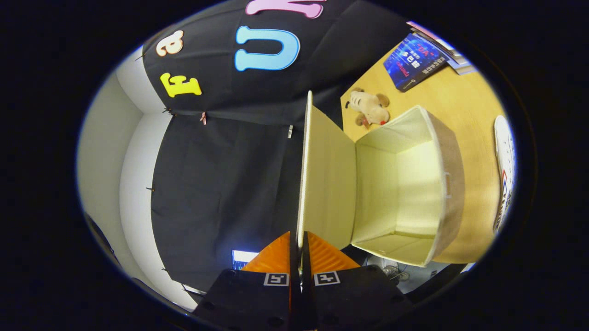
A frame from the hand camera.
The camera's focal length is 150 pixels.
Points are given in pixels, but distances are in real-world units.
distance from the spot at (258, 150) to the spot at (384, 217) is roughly 92 centimetres
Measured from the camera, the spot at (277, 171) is 102 centimetres away.
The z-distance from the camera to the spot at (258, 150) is 103 centimetres.
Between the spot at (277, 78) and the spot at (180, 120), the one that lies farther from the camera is the spot at (180, 120).
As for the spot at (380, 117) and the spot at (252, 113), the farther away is the spot at (252, 113).
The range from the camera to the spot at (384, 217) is 31 centimetres.
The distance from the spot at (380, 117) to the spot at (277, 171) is 76 centimetres.
